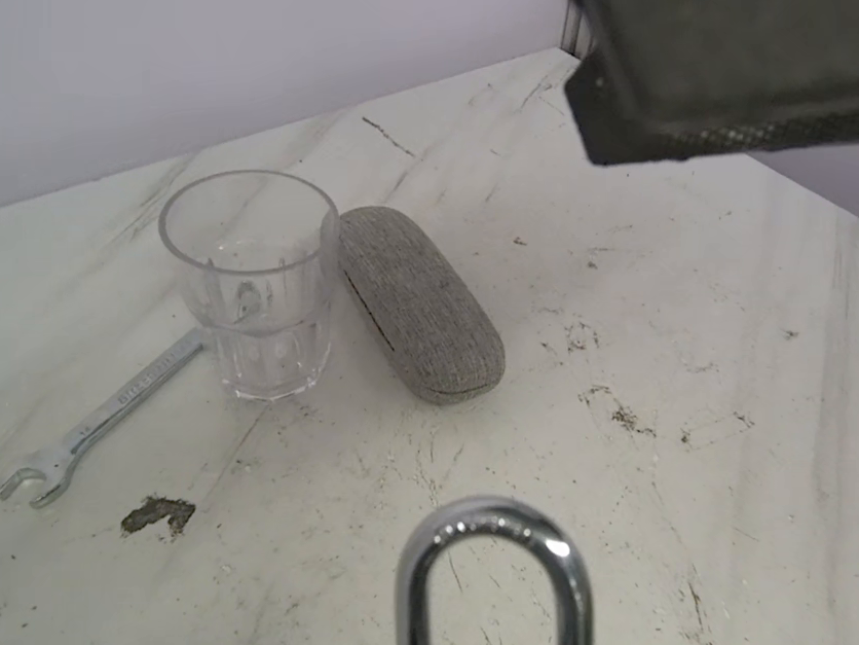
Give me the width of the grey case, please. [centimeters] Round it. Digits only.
6
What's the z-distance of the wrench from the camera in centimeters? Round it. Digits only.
34
